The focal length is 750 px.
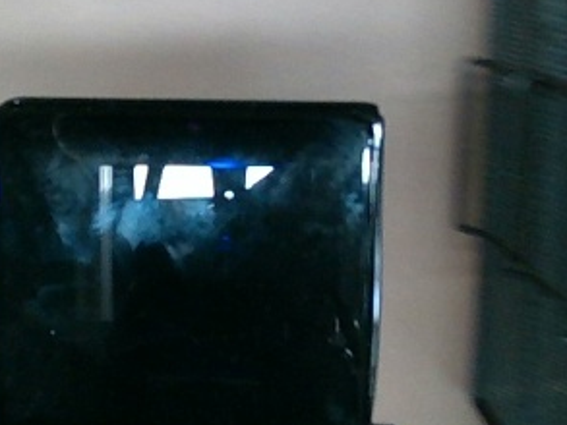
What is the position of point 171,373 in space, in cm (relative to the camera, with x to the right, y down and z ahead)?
(-2.1, 2.9, 13.7)

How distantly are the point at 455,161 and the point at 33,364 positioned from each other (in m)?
0.295

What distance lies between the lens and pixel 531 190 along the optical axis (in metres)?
0.324

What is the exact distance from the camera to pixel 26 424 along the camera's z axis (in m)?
0.138

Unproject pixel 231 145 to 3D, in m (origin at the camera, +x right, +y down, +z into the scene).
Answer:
(-0.009, -0.012, 0.132)

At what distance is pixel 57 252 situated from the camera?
0.134 meters

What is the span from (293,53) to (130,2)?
0.270 ft

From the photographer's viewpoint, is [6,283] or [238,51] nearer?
[6,283]

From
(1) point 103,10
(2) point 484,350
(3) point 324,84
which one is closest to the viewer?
(1) point 103,10

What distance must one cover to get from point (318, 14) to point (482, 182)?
0.122 m

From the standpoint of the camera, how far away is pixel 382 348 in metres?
0.420

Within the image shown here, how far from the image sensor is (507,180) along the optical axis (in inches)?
13.98

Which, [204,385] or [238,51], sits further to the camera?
[238,51]

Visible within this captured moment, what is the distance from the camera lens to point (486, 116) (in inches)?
14.93

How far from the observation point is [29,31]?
1.136ft

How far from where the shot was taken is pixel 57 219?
5.23 inches

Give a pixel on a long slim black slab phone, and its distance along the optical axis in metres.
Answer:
(180,294), 0.135 metres

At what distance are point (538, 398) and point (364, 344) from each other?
0.773 ft
